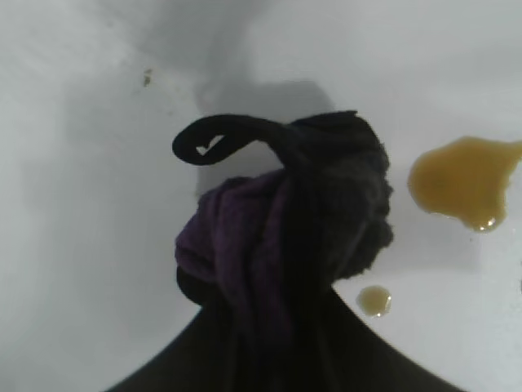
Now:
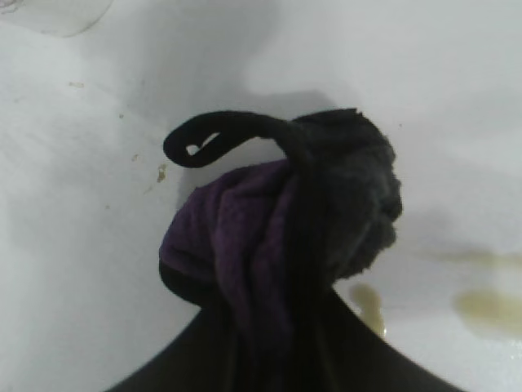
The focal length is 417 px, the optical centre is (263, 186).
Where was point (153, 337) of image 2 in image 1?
[141, 227]
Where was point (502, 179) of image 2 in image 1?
[458, 72]
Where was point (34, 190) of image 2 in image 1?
[27, 96]
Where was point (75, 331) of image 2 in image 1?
[71, 223]
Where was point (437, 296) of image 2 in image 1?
[393, 182]
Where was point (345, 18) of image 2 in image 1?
out of view
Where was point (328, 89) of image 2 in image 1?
out of view
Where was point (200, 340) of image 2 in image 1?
on the gripper
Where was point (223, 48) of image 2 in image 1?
out of view
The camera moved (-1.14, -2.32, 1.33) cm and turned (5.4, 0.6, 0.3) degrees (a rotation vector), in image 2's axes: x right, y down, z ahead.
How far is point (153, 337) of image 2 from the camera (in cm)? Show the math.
Same point in image 1: (141, 227)
Lens distortion: small
Corrected for the turn = (141, 227) rotated by (-5.4, -0.6, -0.3) degrees = (135, 268)
Shift in y = 268 - 337 = -69 px
Pixels from centre = 268 - 186 = 82 px
Depth = (focal length * move down - pixels from centre * move ahead) / shift = (417 * (-2.32) - 82 * 1.33) / (-69) = (-967.44 - 109.06) / (-69) = -1076.5 / (-69) = 15.6 cm
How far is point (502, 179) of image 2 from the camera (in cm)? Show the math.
Same point in image 1: (458, 72)
Lens distortion: small
Corrected for the turn = (458, 72) rotated by (-5.4, -0.6, -0.3) degrees = (448, 113)
Shift in y = 113 - 179 = -66 px
Pixels from centre = 113 - 186 = -73 px
Depth = (focal length * move down - pixels from centre * move ahead) / shift = (417 * (-2.32) - (-73) * 1.33) / (-66) = (-967.44 - (-97.09)) / (-66) = -870.35 / (-66) = 13.2 cm
